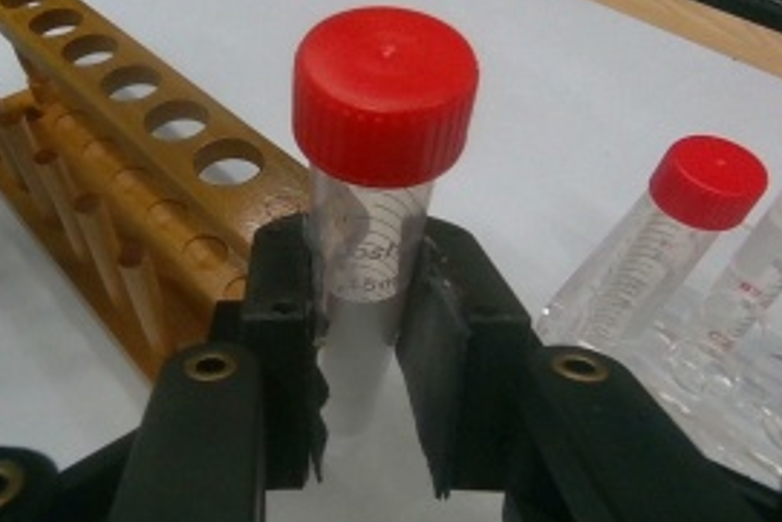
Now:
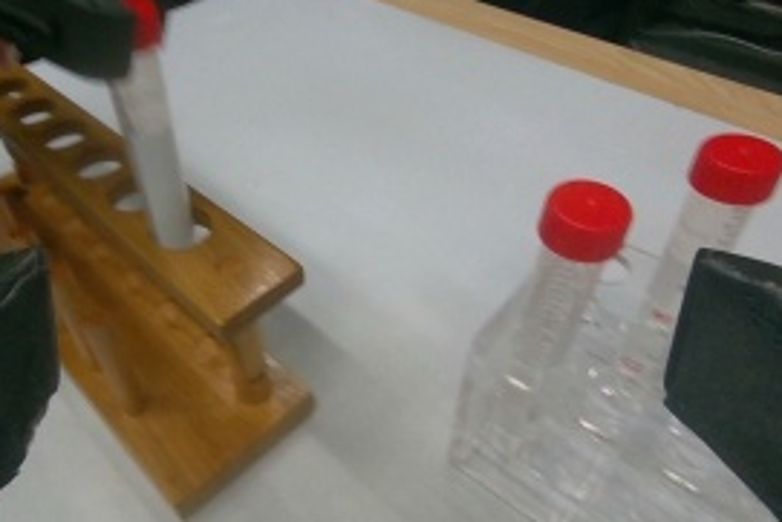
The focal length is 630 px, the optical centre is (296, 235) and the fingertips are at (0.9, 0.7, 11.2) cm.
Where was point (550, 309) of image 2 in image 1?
[636, 276]
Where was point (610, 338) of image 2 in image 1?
[680, 309]
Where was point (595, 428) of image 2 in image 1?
[672, 402]
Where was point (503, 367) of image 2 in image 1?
[574, 333]
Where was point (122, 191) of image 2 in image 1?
[160, 118]
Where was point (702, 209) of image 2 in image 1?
out of view
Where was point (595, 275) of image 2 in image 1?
[705, 243]
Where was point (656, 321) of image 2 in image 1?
[741, 292]
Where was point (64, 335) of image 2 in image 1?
[91, 270]
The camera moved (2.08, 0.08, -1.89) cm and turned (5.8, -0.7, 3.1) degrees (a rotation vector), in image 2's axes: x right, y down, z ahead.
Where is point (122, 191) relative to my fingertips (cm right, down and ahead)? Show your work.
In image 1: (160, 118)
Lens distortion: small
Corrected for the turn = (160, 118) rotated by (-5.8, 0.7, -3.1) degrees = (165, 190)
Shift in x = 165 − 122 = 43 px
Pixels from centre = 165 − 296 = -131 px
Depth = (focal length × move right − pixels from centre × move ahead) / shift = (630 × 2.08 − (-131) × (-1.89)) / 43 = (1310.4 − 247.59) / 43 = 1062.81 / 43 = 24.7 cm
Right of the camera = (x − centre x) × depth / focal length = (122 − 296) × 24.7 / 630 = -6.8 cm
Down from the camera = (y − centre y) × depth / focal length = (191 − 235) × 24.7 / 630 = -1.7 cm
Offset = (right, down, depth) − fingertips = (-6.8, -1.7, 24.7) − (0.9, 0.7, 11.2) = (-7.7, -2.4, 13.5) cm
Is that point where the fingertips would close? no
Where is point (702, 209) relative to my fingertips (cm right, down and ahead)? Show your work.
In image 1: out of view, so can't triangulate
Estimated depth ≈ 17.7 cm
Right of the camera = (x − centre x) × depth / focal length = (702 − 296) × 17.7 / 630 = 11.4 cm
Down from the camera = (y − centre y) × depth / focal length = (209 − 235) × 17.7 / 630 = -0.7 cm
Offset = (right, down, depth) − fingertips = (11.4, -0.7, 17.7) − (0.9, 0.7, 11.2) = (10.5, -1.4, 6.5) cm
Is that point where the fingertips would close? no
